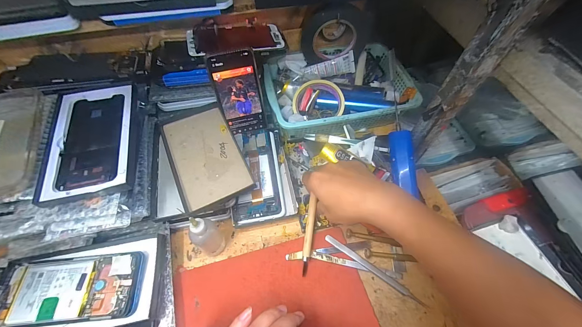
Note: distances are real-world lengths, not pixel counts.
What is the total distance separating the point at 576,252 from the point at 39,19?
78.7 centimetres

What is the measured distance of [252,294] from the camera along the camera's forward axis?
1.102ft

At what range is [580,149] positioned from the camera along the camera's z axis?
0.764 feet

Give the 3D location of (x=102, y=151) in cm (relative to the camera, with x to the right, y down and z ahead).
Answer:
(-23.3, -1.5, 30.3)

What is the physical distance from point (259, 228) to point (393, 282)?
0.688 feet

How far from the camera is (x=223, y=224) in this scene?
0.393m

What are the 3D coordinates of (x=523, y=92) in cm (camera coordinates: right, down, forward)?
(25.3, -7.7, 26.7)

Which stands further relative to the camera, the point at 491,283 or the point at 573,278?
the point at 573,278

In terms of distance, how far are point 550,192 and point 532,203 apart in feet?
0.125

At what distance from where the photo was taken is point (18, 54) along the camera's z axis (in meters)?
0.377

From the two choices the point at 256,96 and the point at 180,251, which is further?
the point at 256,96

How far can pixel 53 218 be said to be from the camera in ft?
0.902

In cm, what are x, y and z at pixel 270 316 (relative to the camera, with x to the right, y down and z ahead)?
(-2.1, 16.1, 25.8)

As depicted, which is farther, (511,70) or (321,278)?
(321,278)

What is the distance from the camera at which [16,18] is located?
0.289m

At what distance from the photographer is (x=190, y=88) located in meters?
0.421

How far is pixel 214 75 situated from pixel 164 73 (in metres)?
0.078

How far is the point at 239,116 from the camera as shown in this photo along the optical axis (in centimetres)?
43.9

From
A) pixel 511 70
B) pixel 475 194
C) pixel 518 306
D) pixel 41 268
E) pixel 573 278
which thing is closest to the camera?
pixel 518 306

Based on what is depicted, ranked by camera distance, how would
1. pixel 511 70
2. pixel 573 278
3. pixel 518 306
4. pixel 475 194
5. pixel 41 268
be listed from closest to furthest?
pixel 518 306 → pixel 511 70 → pixel 41 268 → pixel 573 278 → pixel 475 194

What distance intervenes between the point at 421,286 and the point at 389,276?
1.90 inches

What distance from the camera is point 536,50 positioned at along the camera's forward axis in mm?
257

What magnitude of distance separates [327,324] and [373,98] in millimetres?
403
